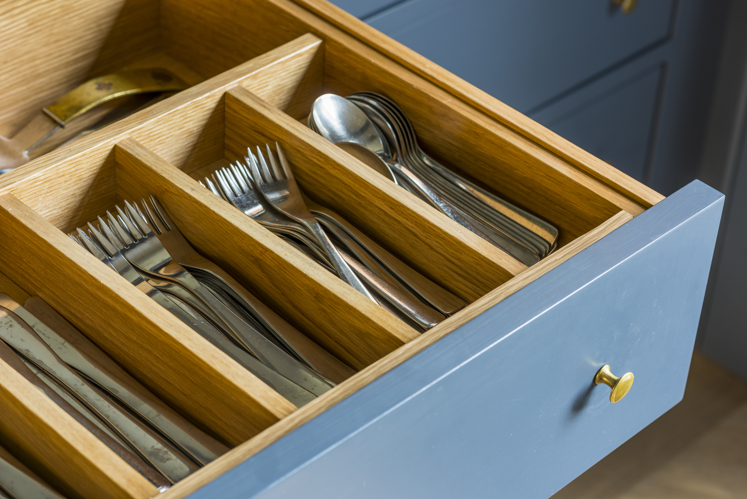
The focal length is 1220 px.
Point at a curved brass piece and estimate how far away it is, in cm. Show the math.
Position in the image: (112, 90)
Edges: (42, 110), (173, 74)
Size in pixels = √((173 - 42)² + (110 - 74)²) = 136 px
Real size ≈ 9.8 cm
Distance from the camera = focal length · real size / size in pixels = 1220 · 9.8 / 136 = 87.9 cm
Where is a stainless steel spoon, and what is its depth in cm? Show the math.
Position in the image: (369, 137)
Edges: (317, 99), (512, 256)
Size in pixels = √((512 - 317)² + (256 - 99)²) = 250 px
Real size ≈ 16.4 cm
Distance from the camera = focal length · real size / size in pixels = 1220 · 16.4 / 250 = 80.0 cm
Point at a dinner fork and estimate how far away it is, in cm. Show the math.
Position in the image: (190, 319)
Edges: (78, 233), (307, 402)
Size in pixels = √((307 - 78)² + (402 - 233)²) = 285 px
Real size ≈ 15.8 cm
Distance from the camera = focal length · real size / size in pixels = 1220 · 15.8 / 285 = 67.6 cm
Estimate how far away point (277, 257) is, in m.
0.677
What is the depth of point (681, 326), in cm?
71.7
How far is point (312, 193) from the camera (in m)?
0.767
